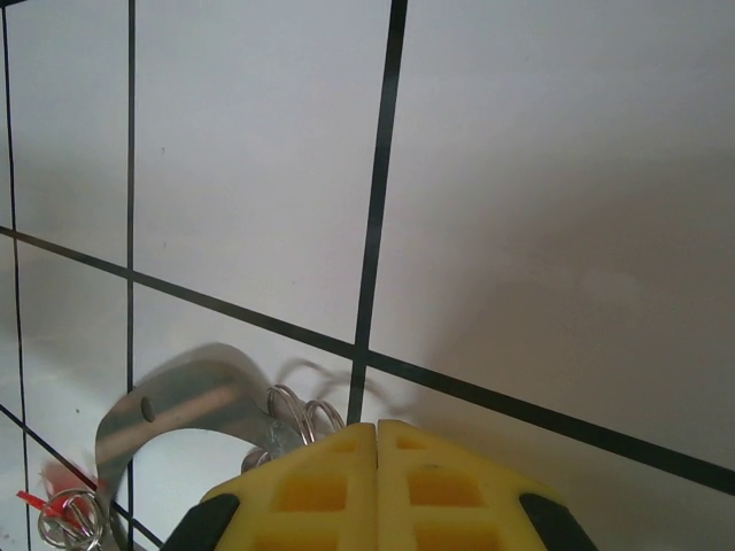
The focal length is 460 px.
The camera sees point (x=84, y=387) at a depth of nineteen centimetres.
Along the camera's viewing axis, point (x=685, y=179) is seven centimetres out.
Compared with point (x=303, y=479), point (x=188, y=379) is farther from the lens by eight centimetres.
The z-distance from the camera to point (x=138, y=334) is sixteen centimetres.
Between point (x=10, y=356) and point (x=674, y=96), the one lying at greater depth is point (x=10, y=356).
